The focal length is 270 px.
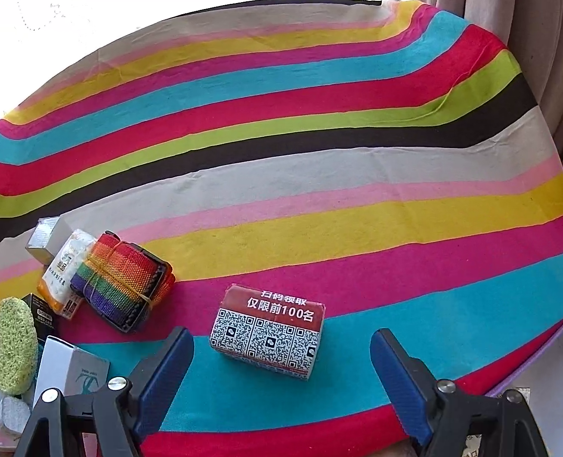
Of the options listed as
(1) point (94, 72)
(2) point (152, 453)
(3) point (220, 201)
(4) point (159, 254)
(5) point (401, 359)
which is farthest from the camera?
(1) point (94, 72)

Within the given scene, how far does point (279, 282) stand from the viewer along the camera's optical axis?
0.180m

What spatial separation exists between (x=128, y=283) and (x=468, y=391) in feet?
0.779

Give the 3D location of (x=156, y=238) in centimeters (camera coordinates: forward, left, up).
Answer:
(21.3, 10.8, -0.7)

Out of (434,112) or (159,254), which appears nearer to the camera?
(159,254)

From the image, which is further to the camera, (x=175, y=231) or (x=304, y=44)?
(x=304, y=44)

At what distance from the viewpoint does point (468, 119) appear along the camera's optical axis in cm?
26.9

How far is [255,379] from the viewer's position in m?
0.140

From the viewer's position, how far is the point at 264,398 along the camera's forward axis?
0.132 metres

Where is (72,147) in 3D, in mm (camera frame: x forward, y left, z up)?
(330, 347, 149)

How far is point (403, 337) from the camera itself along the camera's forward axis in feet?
0.483

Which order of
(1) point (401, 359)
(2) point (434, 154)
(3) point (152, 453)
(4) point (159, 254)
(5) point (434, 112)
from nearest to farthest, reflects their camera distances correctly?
(1) point (401, 359)
(3) point (152, 453)
(4) point (159, 254)
(2) point (434, 154)
(5) point (434, 112)

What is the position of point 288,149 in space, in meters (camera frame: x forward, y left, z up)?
(0.273, -0.007, 0.083)

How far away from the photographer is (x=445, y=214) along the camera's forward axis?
0.207 m

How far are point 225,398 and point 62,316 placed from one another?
0.173 m

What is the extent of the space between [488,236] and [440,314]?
103mm

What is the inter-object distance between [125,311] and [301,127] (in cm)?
26.3

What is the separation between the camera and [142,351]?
153 millimetres

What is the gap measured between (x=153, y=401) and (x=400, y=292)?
0.161m

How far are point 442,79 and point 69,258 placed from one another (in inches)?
19.31

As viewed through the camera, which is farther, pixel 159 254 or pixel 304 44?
pixel 304 44

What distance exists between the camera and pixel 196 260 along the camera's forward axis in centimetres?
19.6

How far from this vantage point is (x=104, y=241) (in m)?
0.174
